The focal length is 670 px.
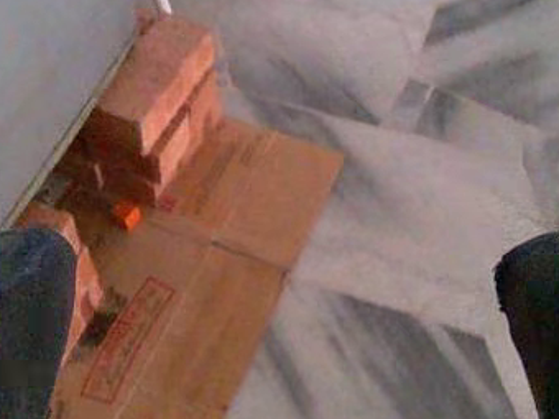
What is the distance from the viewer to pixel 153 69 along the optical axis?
0.90m

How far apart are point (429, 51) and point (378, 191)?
347mm

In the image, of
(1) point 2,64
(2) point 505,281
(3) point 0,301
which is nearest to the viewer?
(3) point 0,301

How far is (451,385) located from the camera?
2.818ft

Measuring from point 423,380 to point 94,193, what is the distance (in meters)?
0.54

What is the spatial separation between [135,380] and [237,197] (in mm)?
311

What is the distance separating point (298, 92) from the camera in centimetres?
115.6

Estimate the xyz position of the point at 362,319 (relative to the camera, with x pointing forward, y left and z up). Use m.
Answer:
(0.905, -0.110, -0.149)

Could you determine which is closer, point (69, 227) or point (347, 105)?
point (69, 227)

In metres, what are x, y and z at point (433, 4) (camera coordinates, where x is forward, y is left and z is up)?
(1.319, -0.295, 0.395)

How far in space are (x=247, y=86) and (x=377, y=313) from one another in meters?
0.47

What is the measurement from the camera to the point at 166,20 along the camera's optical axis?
95.4cm

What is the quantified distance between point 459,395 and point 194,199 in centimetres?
45.8

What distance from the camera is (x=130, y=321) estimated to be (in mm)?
889

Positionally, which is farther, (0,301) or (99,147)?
(99,147)

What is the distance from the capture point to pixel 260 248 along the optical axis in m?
0.96

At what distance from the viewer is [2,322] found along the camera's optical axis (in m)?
0.07

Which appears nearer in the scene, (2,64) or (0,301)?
(0,301)

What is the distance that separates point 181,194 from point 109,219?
0.11 m

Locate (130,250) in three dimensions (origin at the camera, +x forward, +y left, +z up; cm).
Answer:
(94.9, 21.4, -6.0)

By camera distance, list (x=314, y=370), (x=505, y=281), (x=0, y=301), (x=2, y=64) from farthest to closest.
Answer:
(x=314, y=370), (x=2, y=64), (x=505, y=281), (x=0, y=301)

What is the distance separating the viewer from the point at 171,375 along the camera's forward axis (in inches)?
33.50

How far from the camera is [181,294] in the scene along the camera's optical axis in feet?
3.00
